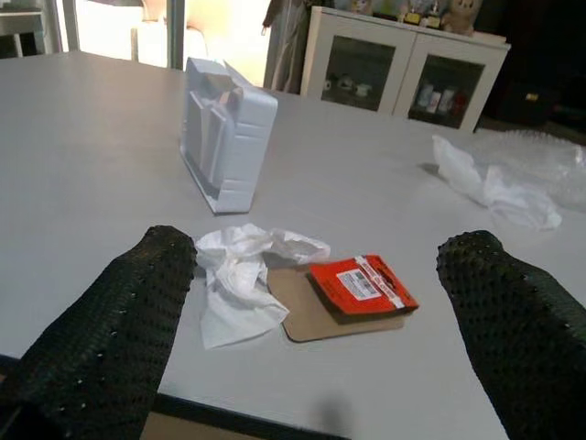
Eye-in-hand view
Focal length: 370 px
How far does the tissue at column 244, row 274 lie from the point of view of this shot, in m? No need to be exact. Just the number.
0.23
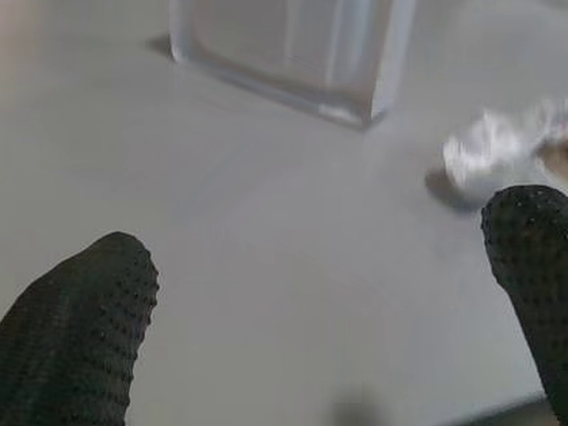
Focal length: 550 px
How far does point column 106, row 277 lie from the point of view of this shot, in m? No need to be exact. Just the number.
0.08
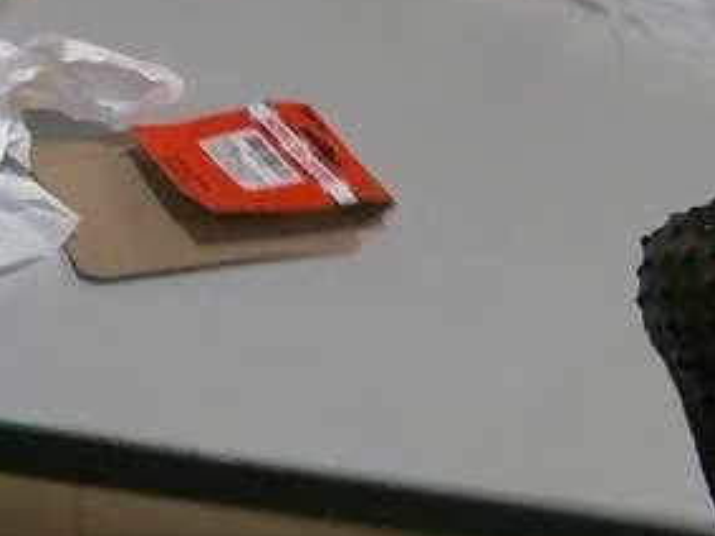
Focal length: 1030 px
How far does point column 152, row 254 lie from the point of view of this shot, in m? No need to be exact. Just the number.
0.25
